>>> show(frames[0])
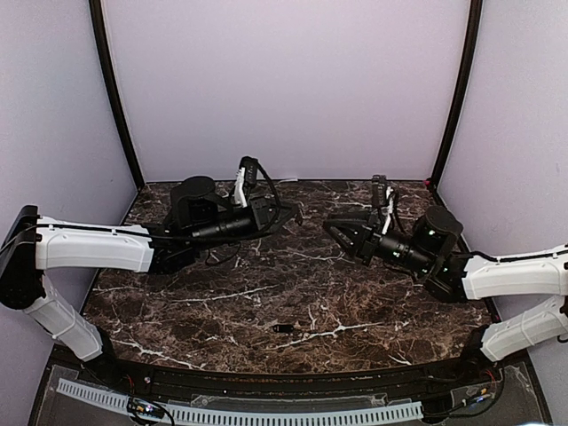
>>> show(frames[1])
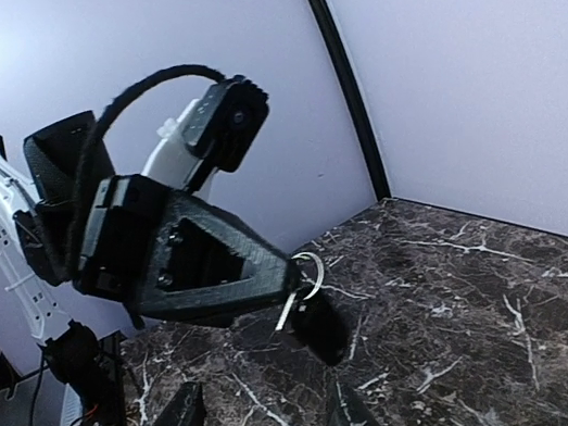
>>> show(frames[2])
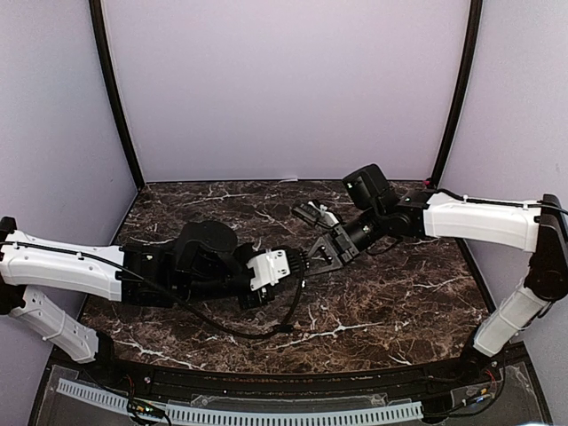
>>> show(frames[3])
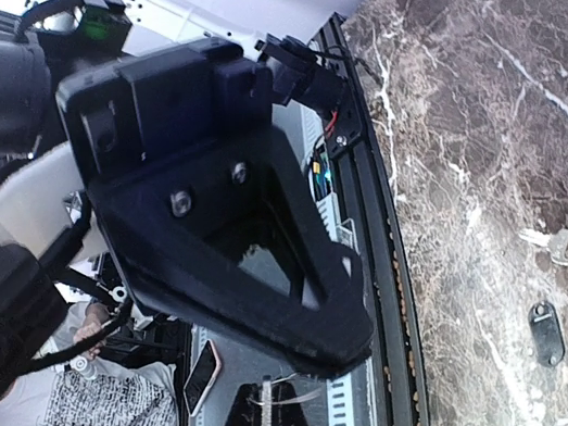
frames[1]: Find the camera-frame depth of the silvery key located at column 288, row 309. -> around 14.2 centimeters
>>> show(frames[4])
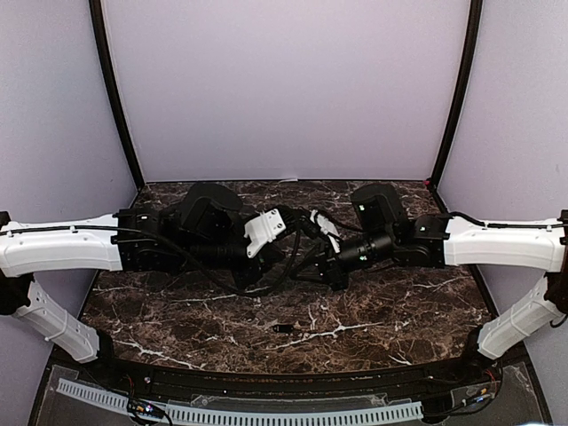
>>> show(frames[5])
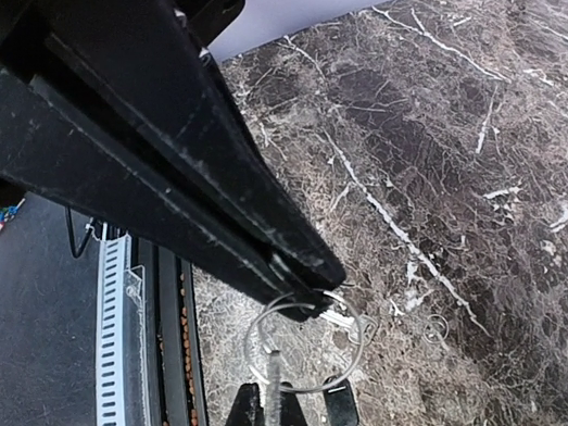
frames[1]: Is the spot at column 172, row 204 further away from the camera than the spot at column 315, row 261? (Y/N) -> N
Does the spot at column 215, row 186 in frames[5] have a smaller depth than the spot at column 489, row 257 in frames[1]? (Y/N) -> Y
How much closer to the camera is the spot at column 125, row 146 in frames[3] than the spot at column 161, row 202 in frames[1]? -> 8.0 centimeters
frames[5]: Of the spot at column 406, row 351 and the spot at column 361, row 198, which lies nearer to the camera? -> the spot at column 406, row 351
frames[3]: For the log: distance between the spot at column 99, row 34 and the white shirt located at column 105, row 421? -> around 88.7 centimeters
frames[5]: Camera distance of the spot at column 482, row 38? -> around 44.0 centimeters
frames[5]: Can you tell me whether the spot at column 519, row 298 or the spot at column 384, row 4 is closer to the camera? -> the spot at column 519, row 298
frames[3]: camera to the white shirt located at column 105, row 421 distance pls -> around 73.5 centimeters
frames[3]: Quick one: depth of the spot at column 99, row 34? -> around 17.7 centimeters
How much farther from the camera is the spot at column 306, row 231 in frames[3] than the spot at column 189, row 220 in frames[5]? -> 4.2 centimeters
